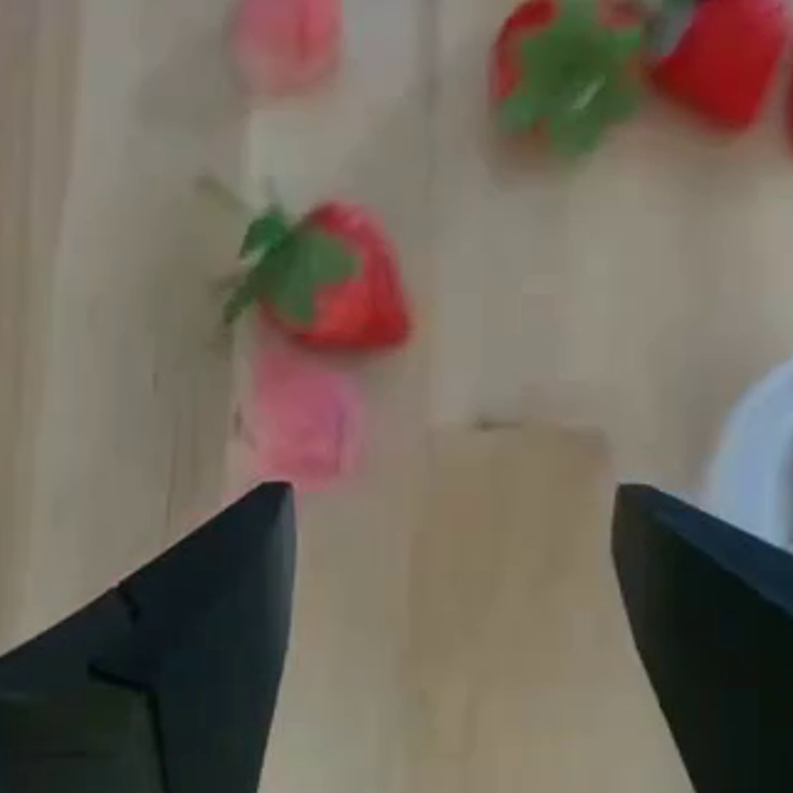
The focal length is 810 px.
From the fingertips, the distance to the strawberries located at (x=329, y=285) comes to 3 inches.
